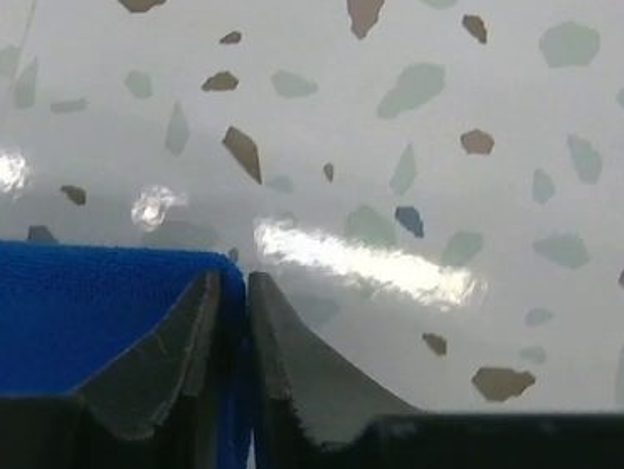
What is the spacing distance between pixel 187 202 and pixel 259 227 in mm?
23

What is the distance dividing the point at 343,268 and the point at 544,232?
2.49 inches

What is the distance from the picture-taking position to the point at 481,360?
209 mm

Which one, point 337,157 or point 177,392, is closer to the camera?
point 177,392

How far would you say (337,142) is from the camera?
0.661 ft

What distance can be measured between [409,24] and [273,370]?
0.471ft

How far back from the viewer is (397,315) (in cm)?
20.5

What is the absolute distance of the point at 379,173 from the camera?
20.4cm

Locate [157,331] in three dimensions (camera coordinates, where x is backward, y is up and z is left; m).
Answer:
(-0.106, -0.016, 0.025)

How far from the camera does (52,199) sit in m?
0.188

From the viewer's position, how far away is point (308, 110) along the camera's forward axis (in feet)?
0.656

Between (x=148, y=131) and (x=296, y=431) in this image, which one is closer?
(x=296, y=431)

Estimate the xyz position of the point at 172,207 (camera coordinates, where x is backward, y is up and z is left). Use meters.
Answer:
(-0.194, 0.008, 0.042)

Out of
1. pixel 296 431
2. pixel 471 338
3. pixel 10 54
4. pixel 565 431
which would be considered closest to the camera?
pixel 565 431

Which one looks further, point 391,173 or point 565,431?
point 391,173

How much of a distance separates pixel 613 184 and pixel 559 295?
39 millimetres

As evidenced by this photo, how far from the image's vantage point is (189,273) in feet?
0.598

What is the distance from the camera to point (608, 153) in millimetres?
215

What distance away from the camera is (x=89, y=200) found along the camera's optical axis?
0.624ft

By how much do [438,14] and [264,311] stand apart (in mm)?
128

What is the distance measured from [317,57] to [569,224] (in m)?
0.093

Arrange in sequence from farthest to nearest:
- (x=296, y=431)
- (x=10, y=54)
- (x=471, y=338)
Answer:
(x=471, y=338) > (x=10, y=54) > (x=296, y=431)

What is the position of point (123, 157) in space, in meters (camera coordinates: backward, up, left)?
(-0.192, 0.023, 0.056)
